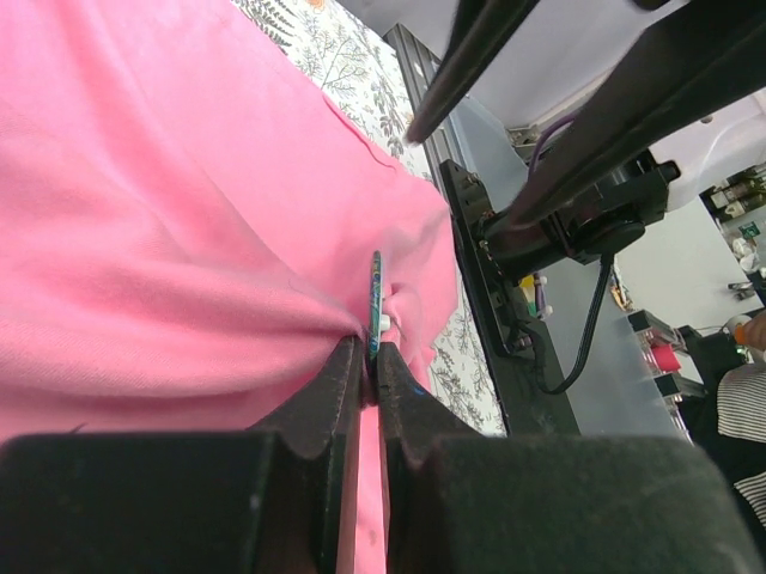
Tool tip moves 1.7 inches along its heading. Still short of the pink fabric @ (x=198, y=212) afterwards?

Yes

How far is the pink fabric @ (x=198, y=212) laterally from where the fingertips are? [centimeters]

About 7.0 centimeters left, I think.

